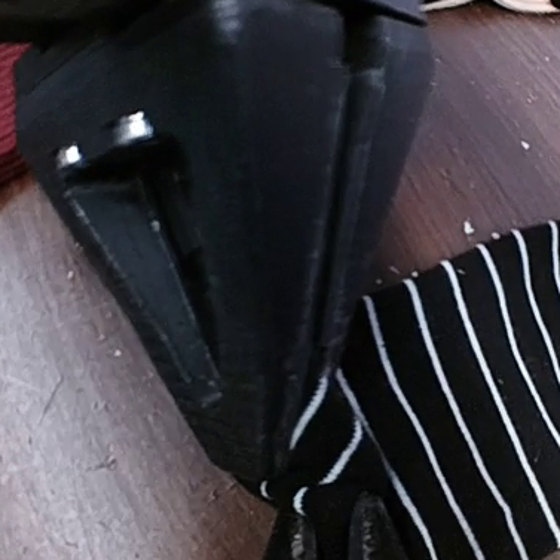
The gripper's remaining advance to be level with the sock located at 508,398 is 27 mm.
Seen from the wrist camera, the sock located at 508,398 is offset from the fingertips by 43 mm right.
